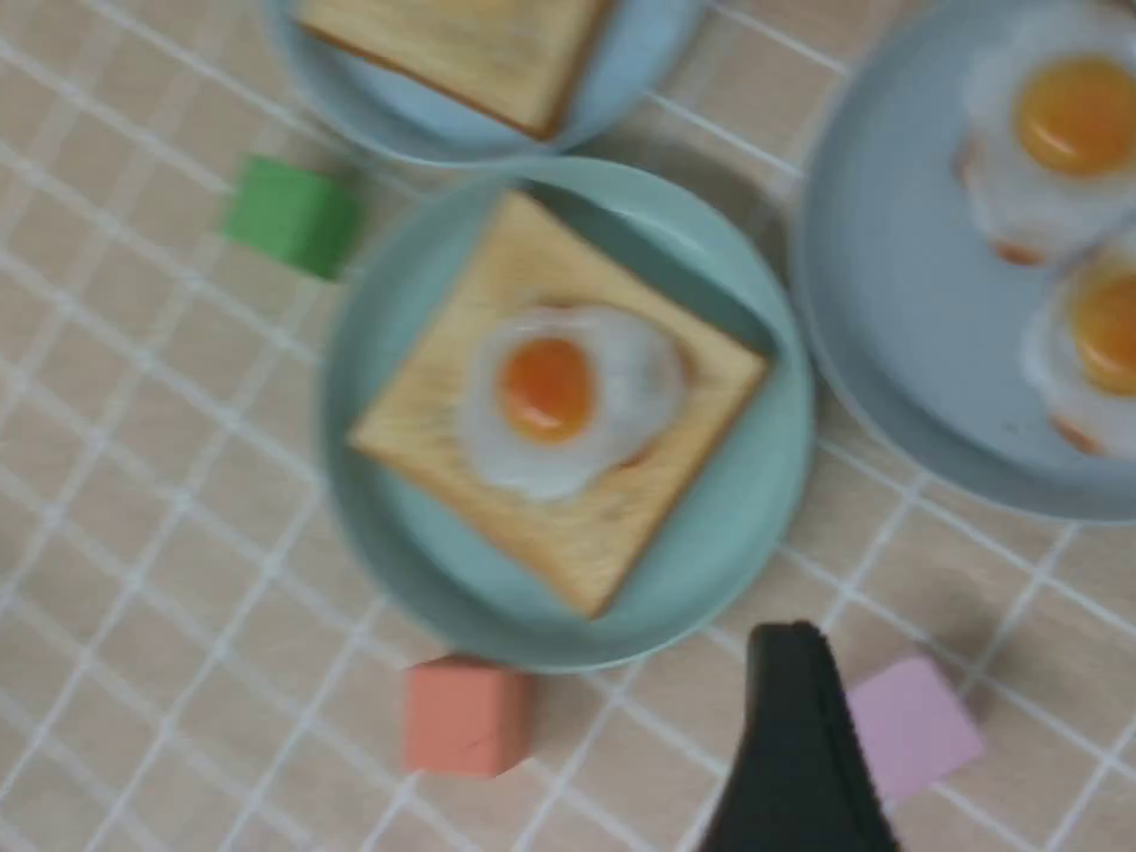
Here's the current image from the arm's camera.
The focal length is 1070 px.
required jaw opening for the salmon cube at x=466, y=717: 4.8 centimeters
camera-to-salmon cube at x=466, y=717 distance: 37.7 centimeters
